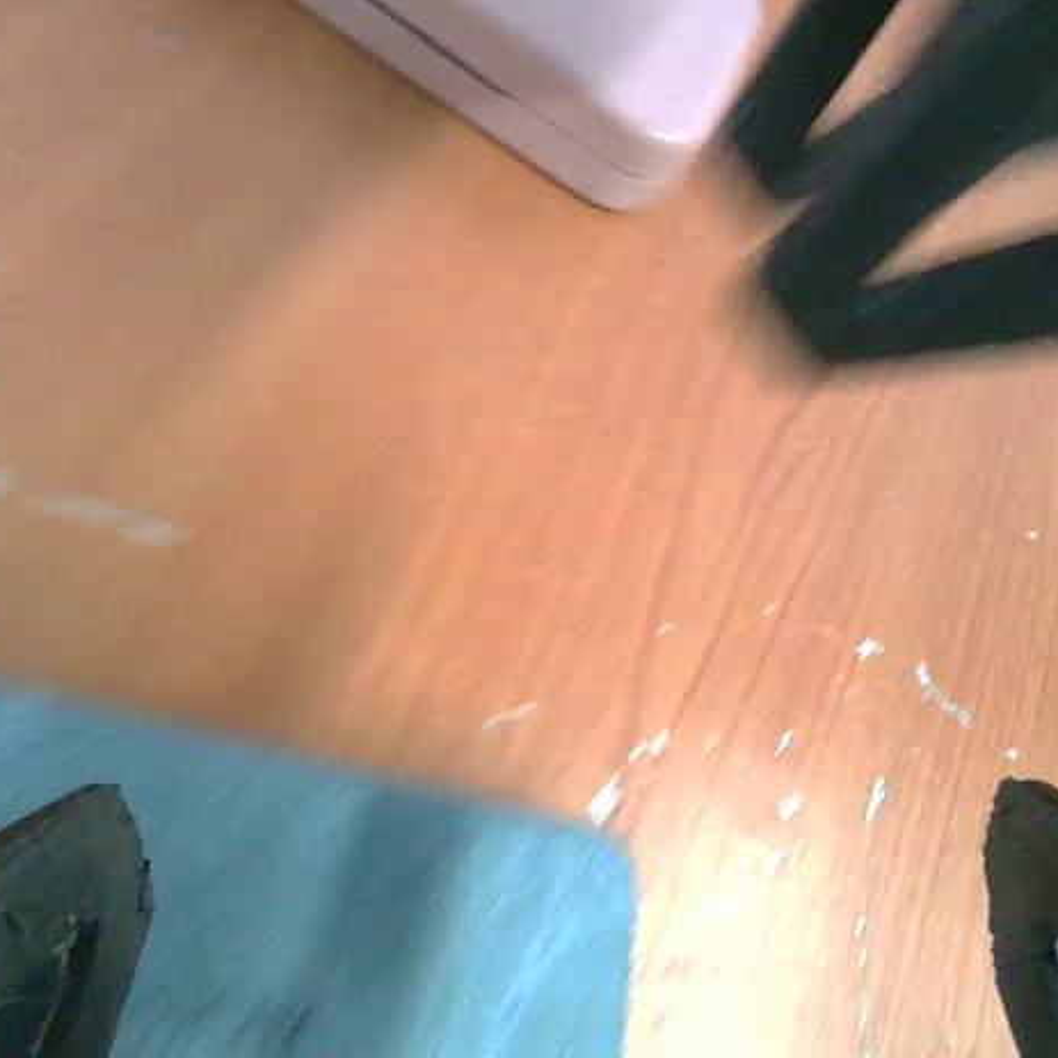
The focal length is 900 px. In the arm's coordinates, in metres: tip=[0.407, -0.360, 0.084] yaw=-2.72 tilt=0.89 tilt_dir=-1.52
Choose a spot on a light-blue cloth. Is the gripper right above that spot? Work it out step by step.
Light-blue cloth: pixel (343, 915)
Spot straight below the gripper: (438, 846)
Gap right in the picture ≈ -0.014 m
Gap up in the picture ≈ -0.008 m
Picture right, in the arm's axes = (cos(yaw), sin(yaw)) = (cos(-2.72), sin(-2.72)) = (-0.912, -0.409)
Picture up, in the arm's axes = (-sin(yaw), cos(yaw)) = (0.409, -0.912)
Move = gap right × picture right + gap up × picture up = -0.014 × (-0.912, -0.409) + (-0.008) × (0.409, -0.912) = (0.009, 0.013) m
Target = tip + move = (0.407, -0.360) + (0.009, 0.013) = (0.416, -0.347) m
Distance to move = √(0.009² + 0.013²) = 0.016 m
Lined up (within 0.02 m)? 0.016 < 0.02, so yes
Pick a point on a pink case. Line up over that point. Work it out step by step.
Pink case: pixel (597, 65)
Spot straight below the gripper: (438, 846)
Gap right in the picture ≈ 0.026 m
Gap up in the picture ≈ 0.161 m
Picture right, in the arm's axes = (cos(yaw), sin(yaw)) = (cos(-2.72), sin(-2.72)) = (-0.912, -0.409)
Picture up, in the arm's axes = (-sin(yaw), cos(yaw)) = (0.409, -0.912)
Move = gap right × picture right + gap up × picture up = 0.026 × (-0.912, -0.409) + 0.161 × (0.409, -0.912) = (0.042, -0.157) m
Target = tip + move = (0.407, -0.360) + (0.042, -0.157) = (0.449, -0.517) m
Distance to move = √(0.042² + (-0.157)²) = 0.163 m
Lined up before the move (within 0.02 m)? 0.163 ≥ 0.02, so no
